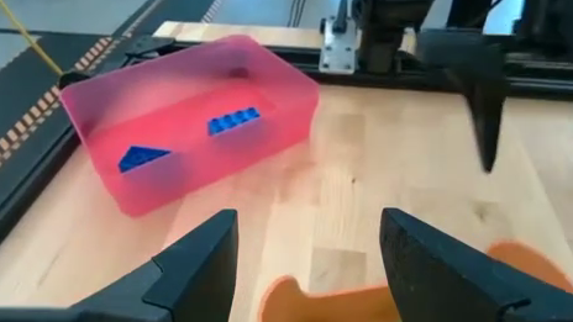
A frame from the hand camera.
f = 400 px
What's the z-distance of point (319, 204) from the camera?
~41.2 cm.
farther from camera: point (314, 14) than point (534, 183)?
Yes.
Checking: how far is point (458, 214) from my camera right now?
~40.3 cm.
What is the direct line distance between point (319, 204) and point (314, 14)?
~262.5 cm.
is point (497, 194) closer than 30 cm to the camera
No.
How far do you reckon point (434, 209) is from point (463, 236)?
~3.9 cm.
